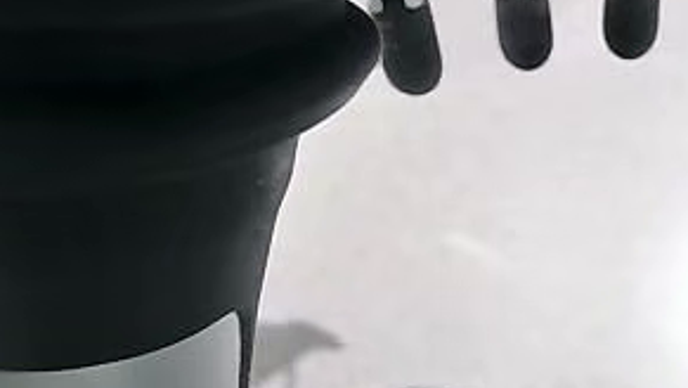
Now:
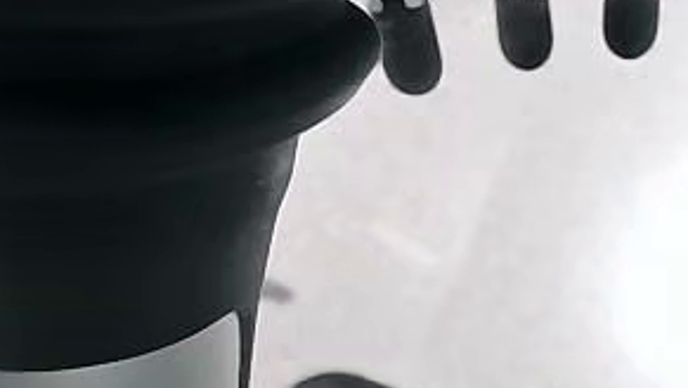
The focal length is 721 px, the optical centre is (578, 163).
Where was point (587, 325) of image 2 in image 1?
[665, 335]
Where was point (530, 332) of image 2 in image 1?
[608, 344]
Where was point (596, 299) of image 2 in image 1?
[673, 308]
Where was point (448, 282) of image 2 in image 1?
[522, 297]
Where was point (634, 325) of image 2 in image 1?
out of view
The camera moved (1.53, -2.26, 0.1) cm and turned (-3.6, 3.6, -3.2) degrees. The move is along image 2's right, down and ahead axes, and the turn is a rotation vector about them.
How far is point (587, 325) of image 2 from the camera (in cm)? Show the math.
Match in image 1: (665, 335)
Lens distortion: small
With the camera's turn undone = (665, 335) rotated by (3.6, -3.6, 3.2) degrees = (610, 290)
Parallax in y = 290 - 325 = -35 px
Pixels from centre = 290 - 163 = 127 px
Depth = (focal length * move down - pixels from centre * move ahead) / parallax = (721 * (-2.26) - 127 * 0.1) / (-35) = (-1629.46 - 12.7) / (-35) = -1642.16 / (-35) = 46.9 cm
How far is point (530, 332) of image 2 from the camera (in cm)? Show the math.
Match in image 1: (608, 344)
Lens distortion: small
With the camera's turn undone = (608, 344) rotated by (3.6, -3.6, 3.2) degrees = (554, 297)
Parallax in y = 297 - 332 = -35 px
Pixels from centre = 297 - 163 = 134 px
Depth = (focal length * move down - pixels from centre * move ahead) / parallax = (721 * (-2.26) - 134 * 0.1) / (-35) = (-1629.46 - 13.4) / (-35) = -1642.86 / (-35) = 46.9 cm
